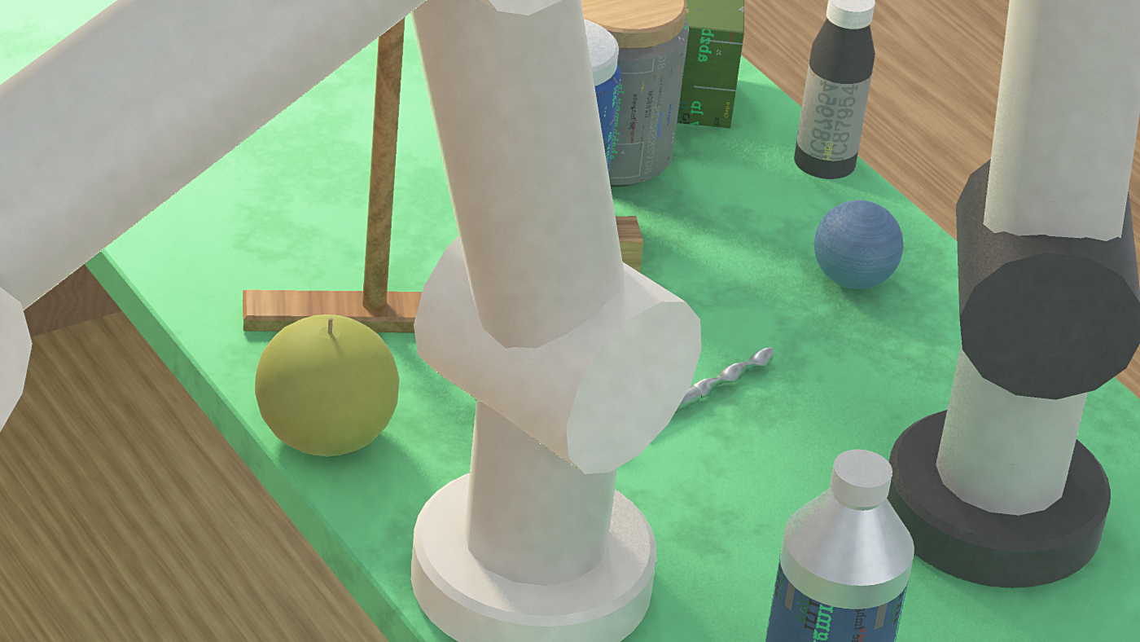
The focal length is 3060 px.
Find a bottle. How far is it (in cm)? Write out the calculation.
Pixel: (836, 91)
Edges: (806, 82), (868, 92)
Size in pixels = √((868 − 806)² + (92 − 82)²) = 63 px
Physical size ≈ 4.1 cm
Depth = focal length × physical size / size in pixels = 3060 × 4.1 / 63 = 199.1 cm
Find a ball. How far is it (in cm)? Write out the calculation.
Pixel: (858, 244)
Edges: (827, 213), (890, 276)
Size in pixels = √((890 − 827)² + (276 − 213)²) = 89 px
Physical size ≈ 5.6 cm
Depth = focal length × physical size / size in pixels = 3060 × 5.6 / 89 = 192.5 cm
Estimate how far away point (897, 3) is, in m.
3.652
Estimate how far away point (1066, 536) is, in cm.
172.6
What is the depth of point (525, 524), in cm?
162.8
